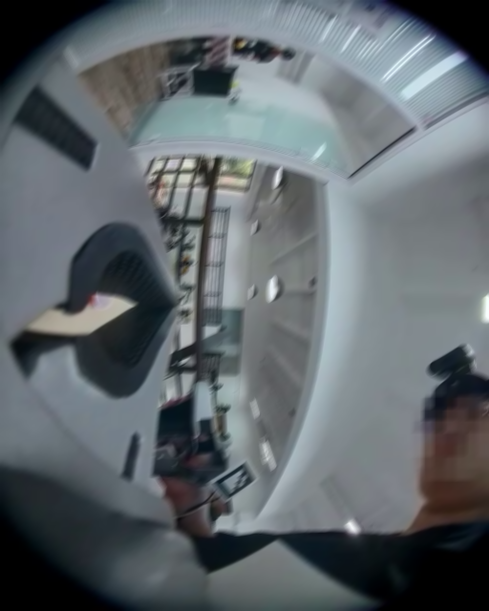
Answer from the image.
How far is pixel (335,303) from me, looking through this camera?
1.31 m.
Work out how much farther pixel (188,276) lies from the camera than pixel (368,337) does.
6.08 m.
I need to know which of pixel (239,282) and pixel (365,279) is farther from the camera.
Pixel (239,282).
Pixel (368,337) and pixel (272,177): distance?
5.02 m.
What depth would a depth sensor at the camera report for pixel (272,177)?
3.64 m.
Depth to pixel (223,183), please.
4.85 m.
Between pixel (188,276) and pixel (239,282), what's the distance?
2.97 m.
